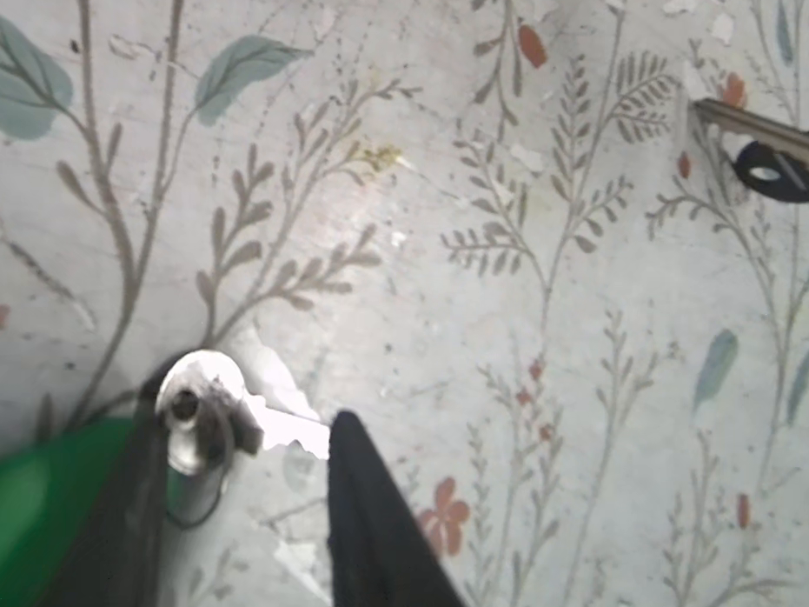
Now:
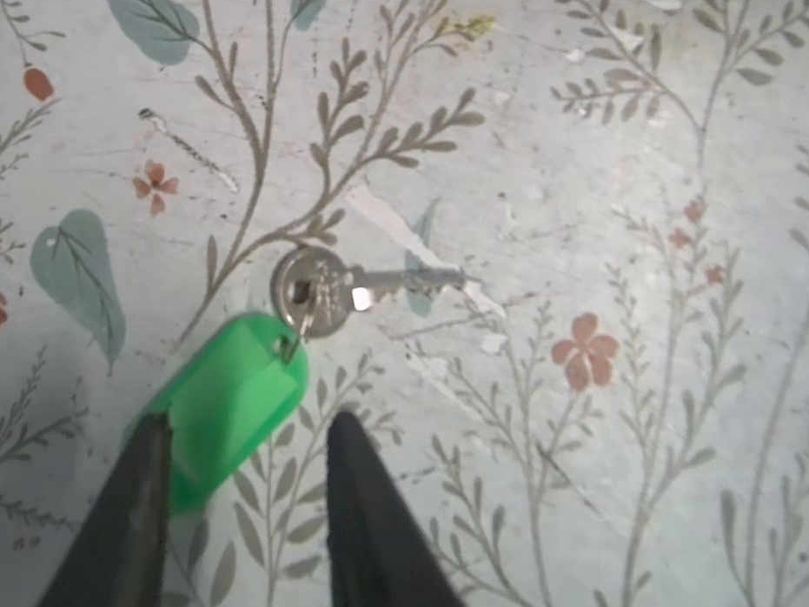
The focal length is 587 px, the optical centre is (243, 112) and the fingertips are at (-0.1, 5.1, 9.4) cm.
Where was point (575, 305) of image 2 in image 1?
[439, 470]
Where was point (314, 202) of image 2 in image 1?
[191, 348]
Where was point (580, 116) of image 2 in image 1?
[462, 266]
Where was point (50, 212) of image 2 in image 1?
out of view
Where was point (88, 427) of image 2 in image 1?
out of view
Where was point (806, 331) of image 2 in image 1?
[599, 483]
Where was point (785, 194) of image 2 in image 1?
[595, 355]
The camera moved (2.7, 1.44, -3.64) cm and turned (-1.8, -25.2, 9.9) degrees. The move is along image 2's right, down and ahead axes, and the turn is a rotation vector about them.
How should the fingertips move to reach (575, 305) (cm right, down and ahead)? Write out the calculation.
In image 1: (439, 470)
Lens distortion: small
Without the rotation = (439, 470) rotated by (1.8, 25.2, -9.9) degrees = (881, 484)
Shift in x = 881 - 575 = 306 px
Pixels from centre = 881 - 243 = 638 px
Depth = (focal length · move right - pixels from centre · move ahead) / shift = (587 · 2.7 - 638 · (-3.64)) / 306 = (1584.9 - (-2322.32)) / 306 = 3907.22 / 306 = 12.8 cm
Right of the camera ≈ 7.3 cm
Down from the camera ≈ 3.9 cm
Offset = (right, down, depth) - fingertips = (7.3, 3.9, 12.8) - (-0.1, 5.1, 9.4) = (7.4, -1.2, 3.4) cm
Between the fingers? no
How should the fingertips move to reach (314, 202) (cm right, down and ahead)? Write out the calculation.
In image 1: (191, 348)
Lens distortion: small
Without the rotation = (191, 348) rotated by (1.8, 25.2, -9.9) degrees = (500, 326)
Shift in x = 500 - 314 = 186 px
Pixels from centre = 500 - 243 = 257 px
Depth = (focal length · move right - pixels from centre · move ahead) / shift = (587 · 2.7 - 257 · (-3.64)) / 186 = (1584.9 - (-935.48)) / 186 = 2520.38 / 186 = 13.6 cm
Right of the camera ≈ 1.6 cm
Down from the camera ≈ 1.9 cm
Offset = (right, down, depth) - fingertips = (1.6, 1.9, 13.6) - (-0.1, 5.1, 9.4) = (1.7, -3.2, 4.2) cm
Between the fingers? no
